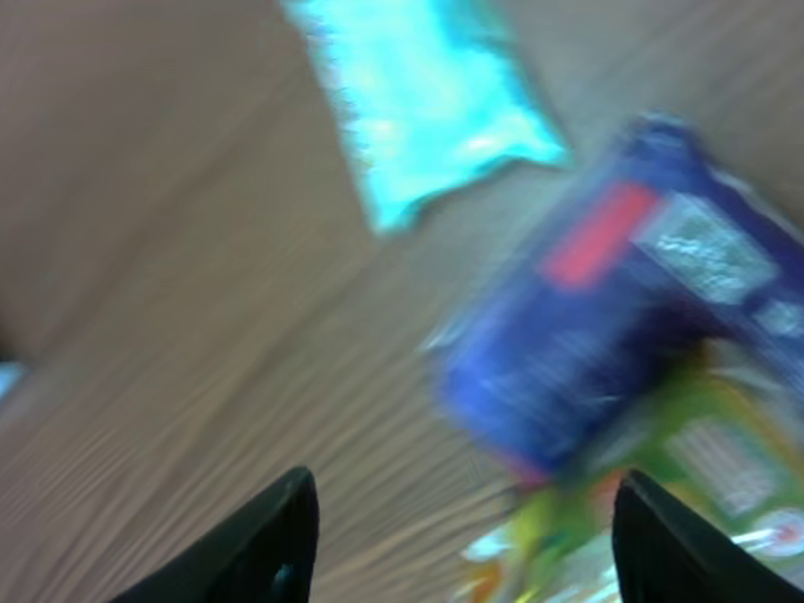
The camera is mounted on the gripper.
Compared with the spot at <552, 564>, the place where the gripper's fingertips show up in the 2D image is higher.
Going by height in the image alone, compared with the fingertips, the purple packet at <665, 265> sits higher.
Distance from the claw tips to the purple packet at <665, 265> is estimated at 10 centimetres.
